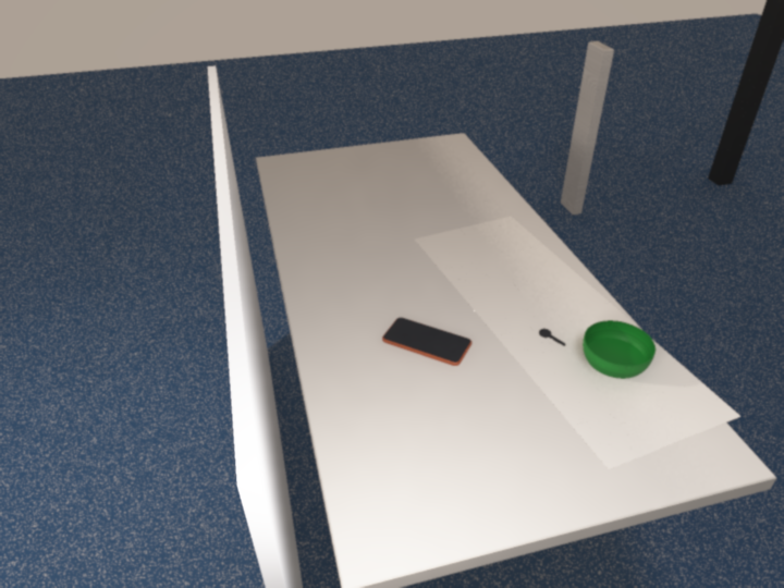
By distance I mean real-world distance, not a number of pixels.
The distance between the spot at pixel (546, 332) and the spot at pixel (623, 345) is 13.3 cm.
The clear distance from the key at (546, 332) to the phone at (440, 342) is 12.6 cm.
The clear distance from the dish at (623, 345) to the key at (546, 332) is 3.0 cm.
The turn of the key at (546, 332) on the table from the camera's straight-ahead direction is 49 degrees.
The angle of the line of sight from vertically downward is 53 degrees.
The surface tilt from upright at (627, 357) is 90 degrees.
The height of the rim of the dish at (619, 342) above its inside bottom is 3.3 cm.
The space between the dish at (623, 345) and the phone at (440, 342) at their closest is 18.8 cm.
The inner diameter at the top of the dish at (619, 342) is 11.1 cm.
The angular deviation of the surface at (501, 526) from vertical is 90 degrees.
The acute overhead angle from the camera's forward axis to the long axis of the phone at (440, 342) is 62 degrees.
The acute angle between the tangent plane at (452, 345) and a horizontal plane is 0 degrees.
